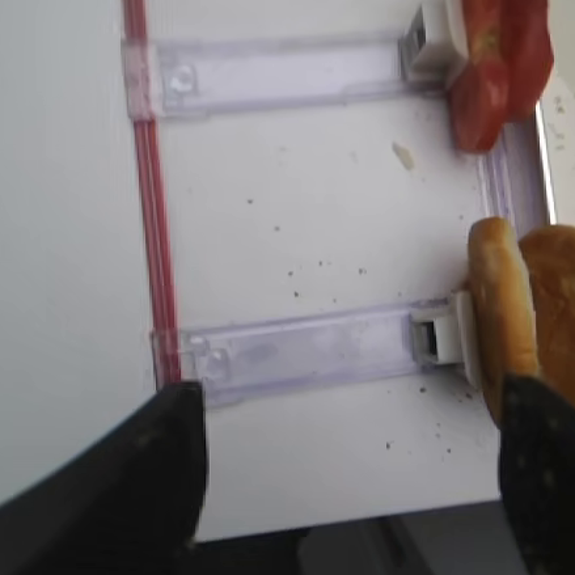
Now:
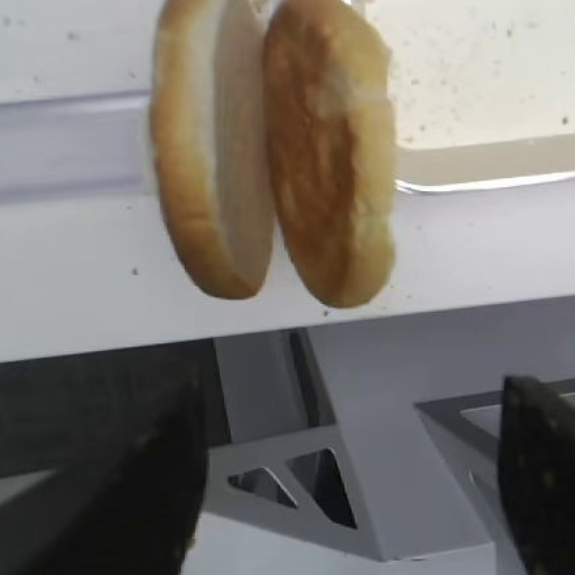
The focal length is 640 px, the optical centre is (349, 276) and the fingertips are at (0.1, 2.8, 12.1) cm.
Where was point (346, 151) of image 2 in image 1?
out of view
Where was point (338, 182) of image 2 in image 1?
out of view
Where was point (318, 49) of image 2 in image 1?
out of view
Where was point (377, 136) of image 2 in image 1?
out of view
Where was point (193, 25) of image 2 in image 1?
[504, 239]
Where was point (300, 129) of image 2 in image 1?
[553, 309]
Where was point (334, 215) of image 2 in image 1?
out of view
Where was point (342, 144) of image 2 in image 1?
out of view
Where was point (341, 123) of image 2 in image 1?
out of view
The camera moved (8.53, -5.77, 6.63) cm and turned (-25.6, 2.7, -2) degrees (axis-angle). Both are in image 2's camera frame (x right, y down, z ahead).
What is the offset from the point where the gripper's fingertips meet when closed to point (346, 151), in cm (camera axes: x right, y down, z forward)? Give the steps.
Same point in image 1: out of view, so can't triangulate
Estimated depth ≈ 15.0 cm
Right of the camera = (x − centre x) × depth ÷ focal length = (346 − 349) × 15.0 ÷ 640 = -0.1 cm
Down from the camera = (y − centre y) × depth ÷ focal length = (151 − 276) × 15.0 ÷ 640 = -2.9 cm
Offset = (right, down, depth) − fingertips = (-0.1, -2.9, 15.0) − (0.1, 2.8, 12.1) = (-0.2, -5.7, 2.9) cm
Between the fingers? no
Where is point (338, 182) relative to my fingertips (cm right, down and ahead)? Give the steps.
Same point in image 1: out of view, so can't triangulate
Estimated depth ≈ 15.8 cm
Right of the camera = (x − centre x) × depth ÷ focal length = (338 − 349) × 15.8 ÷ 640 = -0.3 cm
Down from the camera = (y − centre y) × depth ÷ focal length = (182 − 276) × 15.8 ÷ 640 = -2.3 cm
Offset = (right, down, depth) − fingertips = (-0.3, -2.3, 15.8) − (0.1, 2.8, 12.1) = (-0.4, -5.1, 3.7) cm
Between the fingers? no
